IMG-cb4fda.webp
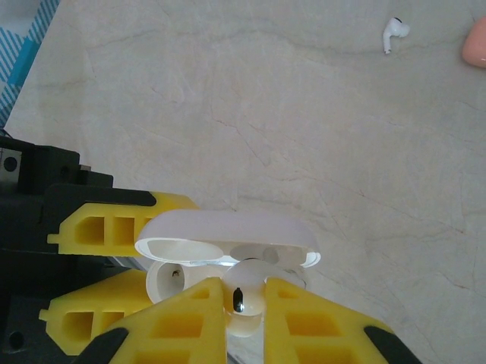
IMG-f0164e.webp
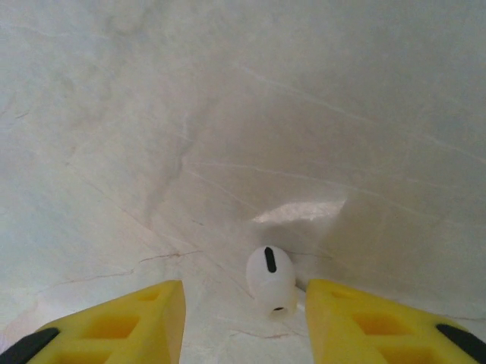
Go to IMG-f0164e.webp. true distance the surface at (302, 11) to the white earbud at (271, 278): 71 mm
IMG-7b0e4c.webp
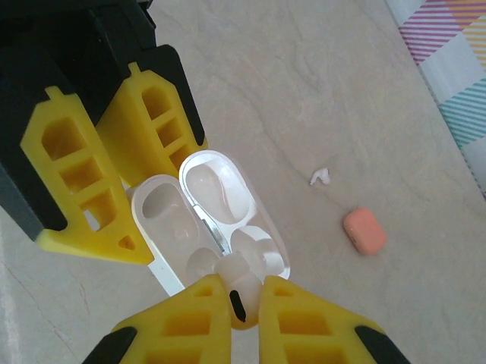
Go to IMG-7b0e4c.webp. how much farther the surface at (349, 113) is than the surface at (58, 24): 386 mm
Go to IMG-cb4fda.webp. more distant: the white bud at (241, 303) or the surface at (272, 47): the surface at (272, 47)
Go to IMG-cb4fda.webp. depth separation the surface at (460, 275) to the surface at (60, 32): 174 mm
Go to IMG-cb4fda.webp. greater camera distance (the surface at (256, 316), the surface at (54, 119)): the surface at (54, 119)
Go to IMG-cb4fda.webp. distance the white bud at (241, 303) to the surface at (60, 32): 545 mm
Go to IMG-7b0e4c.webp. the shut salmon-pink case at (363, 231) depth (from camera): 390 mm
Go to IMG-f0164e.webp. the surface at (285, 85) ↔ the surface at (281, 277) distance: 56 mm
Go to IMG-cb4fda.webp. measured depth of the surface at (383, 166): 312 mm
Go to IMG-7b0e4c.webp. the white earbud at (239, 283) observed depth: 86 mm
